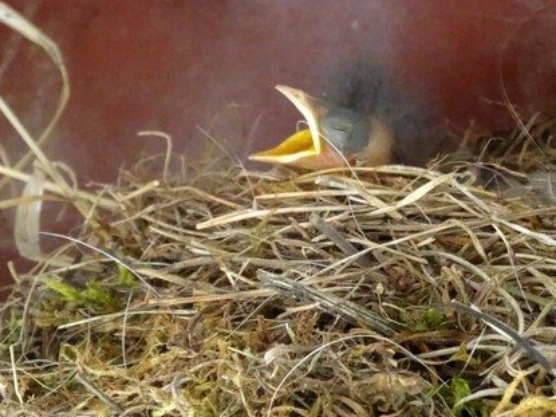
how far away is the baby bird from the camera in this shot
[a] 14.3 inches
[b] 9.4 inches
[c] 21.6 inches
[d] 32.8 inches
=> [b]
